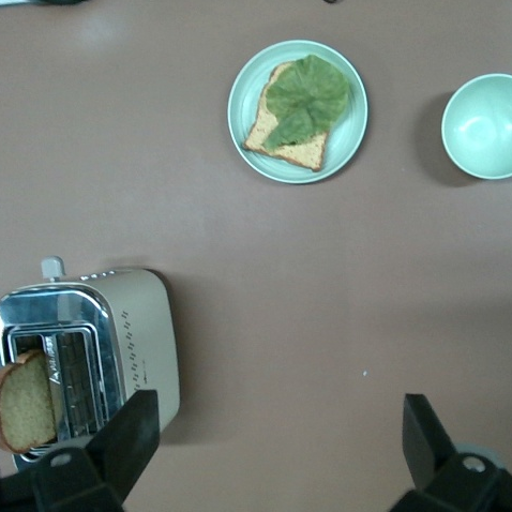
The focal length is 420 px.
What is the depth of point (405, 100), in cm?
59.8
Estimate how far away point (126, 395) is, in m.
0.49
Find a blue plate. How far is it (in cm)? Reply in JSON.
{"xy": [345, 136], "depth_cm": 60.0}
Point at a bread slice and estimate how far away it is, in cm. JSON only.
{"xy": [19, 412], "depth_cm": 46.4}
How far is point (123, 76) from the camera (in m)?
0.63
